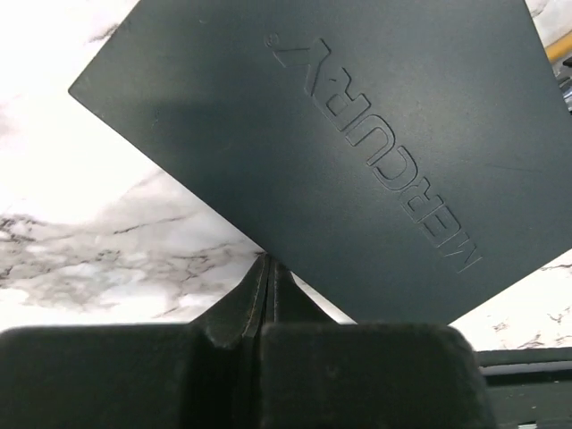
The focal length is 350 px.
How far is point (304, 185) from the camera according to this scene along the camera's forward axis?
0.123 metres

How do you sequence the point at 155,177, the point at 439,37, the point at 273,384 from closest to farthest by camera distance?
the point at 273,384, the point at 439,37, the point at 155,177

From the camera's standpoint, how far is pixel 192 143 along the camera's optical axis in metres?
0.113

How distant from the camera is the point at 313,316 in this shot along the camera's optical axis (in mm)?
82

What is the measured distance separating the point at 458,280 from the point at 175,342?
141 mm

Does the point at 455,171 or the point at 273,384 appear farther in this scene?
the point at 455,171

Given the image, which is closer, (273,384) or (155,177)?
(273,384)

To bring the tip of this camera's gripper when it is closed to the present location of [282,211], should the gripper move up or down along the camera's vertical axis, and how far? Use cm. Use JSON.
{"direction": "up", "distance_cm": 2.1}

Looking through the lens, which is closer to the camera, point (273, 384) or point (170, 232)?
point (273, 384)

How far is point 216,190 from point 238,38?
4.9cm

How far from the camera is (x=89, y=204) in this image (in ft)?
0.410

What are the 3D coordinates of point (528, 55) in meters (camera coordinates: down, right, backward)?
(-0.052, 0.077, -0.111)

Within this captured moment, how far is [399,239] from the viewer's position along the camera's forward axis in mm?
137

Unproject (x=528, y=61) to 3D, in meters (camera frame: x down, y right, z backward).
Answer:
(-0.051, 0.078, -0.112)

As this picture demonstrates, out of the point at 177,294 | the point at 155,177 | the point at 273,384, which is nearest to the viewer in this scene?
the point at 273,384

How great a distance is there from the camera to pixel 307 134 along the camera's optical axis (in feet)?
0.373

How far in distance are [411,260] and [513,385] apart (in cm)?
16.7

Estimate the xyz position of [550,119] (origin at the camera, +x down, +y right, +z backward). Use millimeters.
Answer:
(-35, 92, -121)

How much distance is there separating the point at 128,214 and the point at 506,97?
0.456 ft

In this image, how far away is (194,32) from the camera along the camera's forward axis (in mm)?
96

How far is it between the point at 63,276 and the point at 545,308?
0.247 metres

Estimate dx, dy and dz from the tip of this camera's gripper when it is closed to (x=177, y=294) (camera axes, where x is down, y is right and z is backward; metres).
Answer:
(0.014, -0.041, -0.001)

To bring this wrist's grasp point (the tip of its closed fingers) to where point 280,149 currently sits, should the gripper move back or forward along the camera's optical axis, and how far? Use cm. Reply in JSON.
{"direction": "back", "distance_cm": 3.3}

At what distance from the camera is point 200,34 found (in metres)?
0.097

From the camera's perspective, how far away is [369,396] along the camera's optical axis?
3.0 cm

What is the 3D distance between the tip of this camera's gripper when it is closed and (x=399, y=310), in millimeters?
60

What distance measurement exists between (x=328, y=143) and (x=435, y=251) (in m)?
0.064
